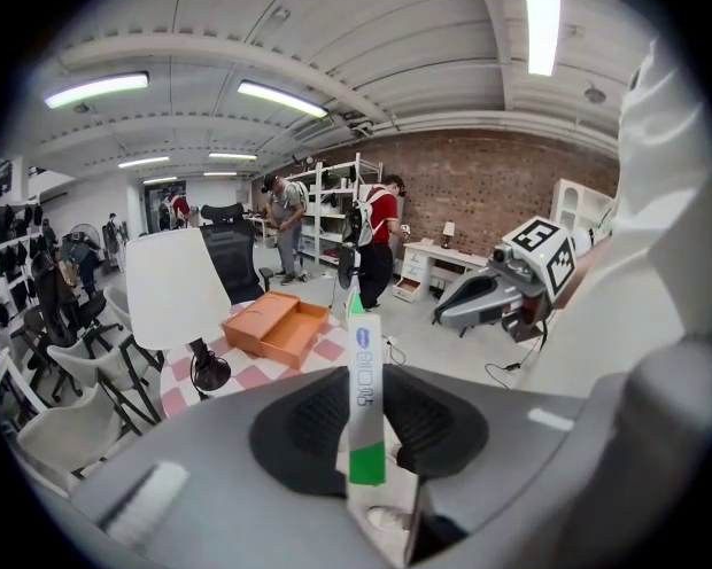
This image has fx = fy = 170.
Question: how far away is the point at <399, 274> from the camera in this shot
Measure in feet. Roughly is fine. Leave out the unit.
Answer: 10

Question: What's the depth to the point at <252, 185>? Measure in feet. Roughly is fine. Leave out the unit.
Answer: 18

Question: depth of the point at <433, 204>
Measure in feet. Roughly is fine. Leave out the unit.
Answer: 8

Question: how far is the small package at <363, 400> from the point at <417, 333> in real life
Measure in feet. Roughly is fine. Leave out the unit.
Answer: 6

